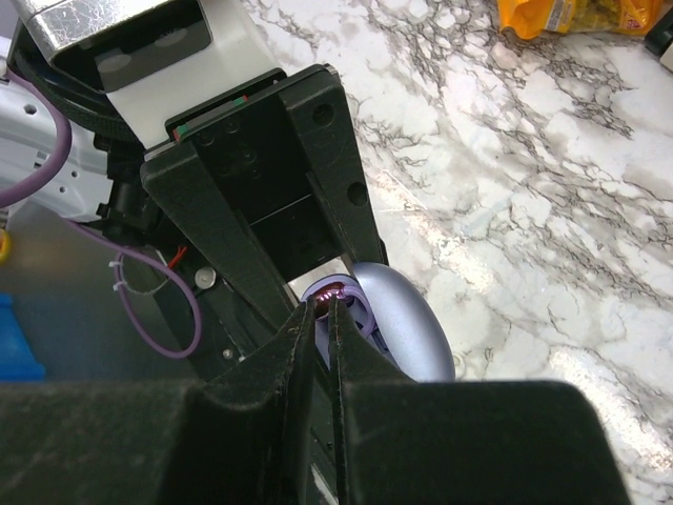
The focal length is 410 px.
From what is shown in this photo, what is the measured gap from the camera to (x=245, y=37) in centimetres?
14.1

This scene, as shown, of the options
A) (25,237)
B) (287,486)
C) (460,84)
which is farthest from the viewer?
(25,237)

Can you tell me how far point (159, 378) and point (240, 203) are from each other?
429 millimetres

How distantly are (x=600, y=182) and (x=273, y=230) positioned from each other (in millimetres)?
379

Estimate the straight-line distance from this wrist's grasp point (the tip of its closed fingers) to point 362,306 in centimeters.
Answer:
1.5

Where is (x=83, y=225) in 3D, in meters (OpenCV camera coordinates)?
(-0.270, -0.031, 0.431)

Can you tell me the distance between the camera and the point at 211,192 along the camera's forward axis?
14.2cm

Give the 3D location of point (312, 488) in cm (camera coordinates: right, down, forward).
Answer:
(-2.8, 24.5, 42.9)

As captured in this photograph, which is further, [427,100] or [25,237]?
[25,237]

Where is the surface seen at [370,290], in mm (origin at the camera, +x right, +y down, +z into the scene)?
(11, 12, 139)

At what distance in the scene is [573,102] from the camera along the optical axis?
17.36 inches

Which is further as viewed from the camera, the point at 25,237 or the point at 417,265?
the point at 25,237

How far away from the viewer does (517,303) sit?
413 mm

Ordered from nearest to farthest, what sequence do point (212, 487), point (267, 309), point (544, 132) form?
point (212, 487) < point (267, 309) < point (544, 132)

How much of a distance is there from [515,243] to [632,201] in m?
0.116

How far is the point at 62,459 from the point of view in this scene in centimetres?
3.0

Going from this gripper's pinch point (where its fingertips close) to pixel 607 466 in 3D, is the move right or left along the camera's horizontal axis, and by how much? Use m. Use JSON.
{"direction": "right", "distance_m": 0.025}

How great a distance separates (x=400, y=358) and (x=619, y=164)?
40.3 cm

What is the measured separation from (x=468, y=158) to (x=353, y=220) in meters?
0.347

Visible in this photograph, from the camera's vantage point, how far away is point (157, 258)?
543 mm

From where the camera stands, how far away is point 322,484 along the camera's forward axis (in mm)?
428

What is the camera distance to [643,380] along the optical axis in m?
0.367

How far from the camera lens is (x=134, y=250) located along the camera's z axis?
45.8 cm

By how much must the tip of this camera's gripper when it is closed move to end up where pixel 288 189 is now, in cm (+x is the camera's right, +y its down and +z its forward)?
(-1.5, -4.7, 2.5)

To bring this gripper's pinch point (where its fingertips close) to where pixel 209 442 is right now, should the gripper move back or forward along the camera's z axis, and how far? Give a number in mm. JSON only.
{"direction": "back", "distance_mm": 103}

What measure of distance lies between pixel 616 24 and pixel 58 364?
0.798 meters

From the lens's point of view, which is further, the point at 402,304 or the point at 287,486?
the point at 402,304
